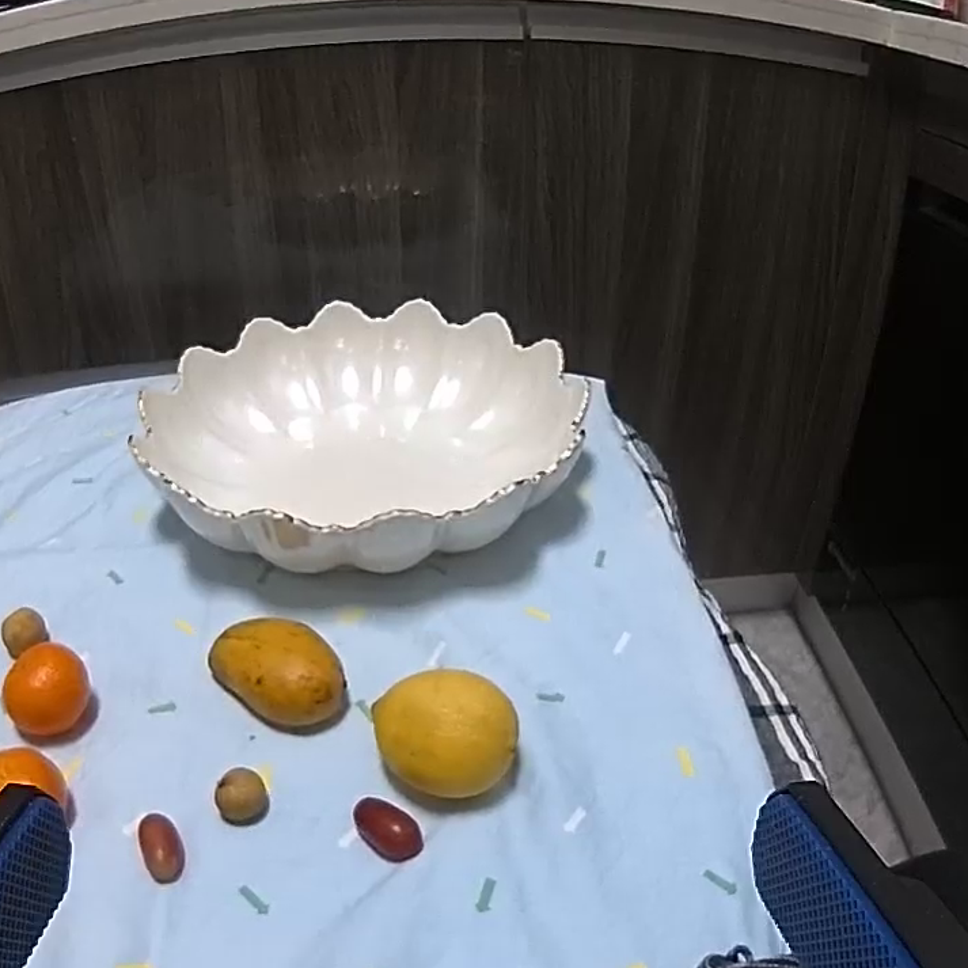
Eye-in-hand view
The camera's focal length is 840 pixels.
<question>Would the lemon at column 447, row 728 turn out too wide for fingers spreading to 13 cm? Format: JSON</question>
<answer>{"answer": false}</answer>
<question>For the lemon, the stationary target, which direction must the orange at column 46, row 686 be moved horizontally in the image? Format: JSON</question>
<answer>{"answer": "right"}</answer>
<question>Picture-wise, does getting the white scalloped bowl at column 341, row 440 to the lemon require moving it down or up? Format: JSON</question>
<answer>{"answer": "down"}</answer>
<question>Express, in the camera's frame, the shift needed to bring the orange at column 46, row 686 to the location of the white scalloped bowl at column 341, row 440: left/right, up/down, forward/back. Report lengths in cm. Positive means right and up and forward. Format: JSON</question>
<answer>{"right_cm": 12.5, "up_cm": 14.2, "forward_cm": 22.1}</answer>
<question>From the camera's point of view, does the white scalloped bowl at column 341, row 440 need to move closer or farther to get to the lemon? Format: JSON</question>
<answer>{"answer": "closer"}</answer>
